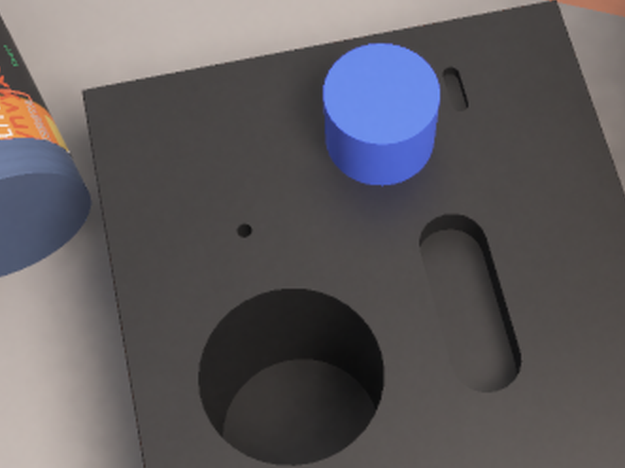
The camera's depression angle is 65 deg.
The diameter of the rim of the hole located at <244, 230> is 5 millimetres.
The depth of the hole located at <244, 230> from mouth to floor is 8 millimetres.
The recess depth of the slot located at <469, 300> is 11 millimetres.
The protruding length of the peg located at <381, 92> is 26 millimetres.
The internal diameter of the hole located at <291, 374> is 54 millimetres.
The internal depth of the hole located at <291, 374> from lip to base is 67 millimetres.
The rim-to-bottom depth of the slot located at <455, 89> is 4 millimetres.
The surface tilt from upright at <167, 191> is 90 deg.
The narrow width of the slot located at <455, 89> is 6 millimetres.
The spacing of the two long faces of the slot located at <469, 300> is 21 millimetres.
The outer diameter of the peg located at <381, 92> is 35 millimetres.
